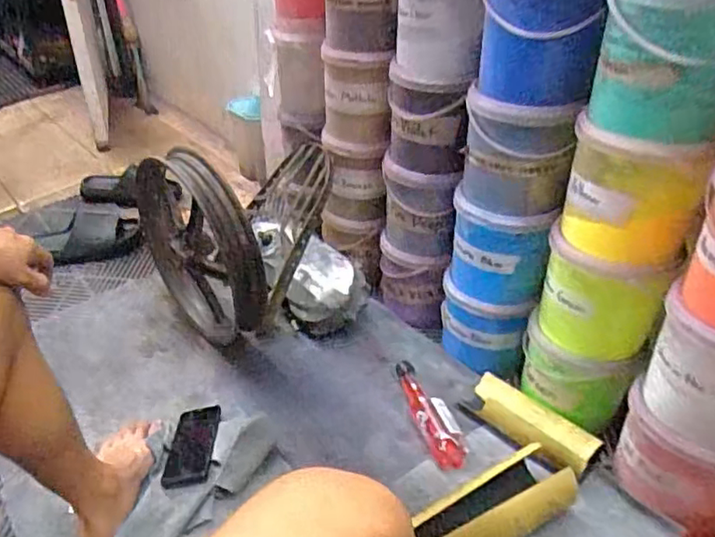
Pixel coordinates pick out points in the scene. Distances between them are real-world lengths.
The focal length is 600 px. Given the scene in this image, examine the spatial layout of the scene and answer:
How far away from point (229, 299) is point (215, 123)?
750 mm

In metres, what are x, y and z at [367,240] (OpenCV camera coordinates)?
(0.011, -0.059, 1.231)

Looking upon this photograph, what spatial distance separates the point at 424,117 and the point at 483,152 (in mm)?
125

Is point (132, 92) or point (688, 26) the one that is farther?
point (132, 92)

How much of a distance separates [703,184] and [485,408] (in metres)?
0.451

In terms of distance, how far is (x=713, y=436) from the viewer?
795 millimetres

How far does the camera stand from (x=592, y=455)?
0.950 m

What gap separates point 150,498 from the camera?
88.4 cm

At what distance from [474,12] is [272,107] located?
0.705 m

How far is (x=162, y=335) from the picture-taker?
1189 millimetres

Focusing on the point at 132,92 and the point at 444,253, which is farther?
the point at 132,92

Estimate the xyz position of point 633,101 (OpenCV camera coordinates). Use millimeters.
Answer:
(284, -180, 699)

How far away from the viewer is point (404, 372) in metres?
1.096

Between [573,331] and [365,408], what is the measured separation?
357 mm

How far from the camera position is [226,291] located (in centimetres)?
129.0

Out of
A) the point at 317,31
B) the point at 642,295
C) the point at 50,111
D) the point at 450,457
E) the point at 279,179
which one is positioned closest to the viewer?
the point at 642,295

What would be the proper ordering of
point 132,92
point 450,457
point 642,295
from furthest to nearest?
point 132,92
point 450,457
point 642,295

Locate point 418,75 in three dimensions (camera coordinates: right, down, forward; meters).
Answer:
(0.086, -0.298, 0.942)

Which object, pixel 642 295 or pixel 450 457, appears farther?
pixel 450 457

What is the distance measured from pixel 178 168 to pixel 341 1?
391 mm

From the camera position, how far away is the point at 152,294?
4.260 ft

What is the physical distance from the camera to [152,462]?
3.051 ft

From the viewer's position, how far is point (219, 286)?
128.4 cm
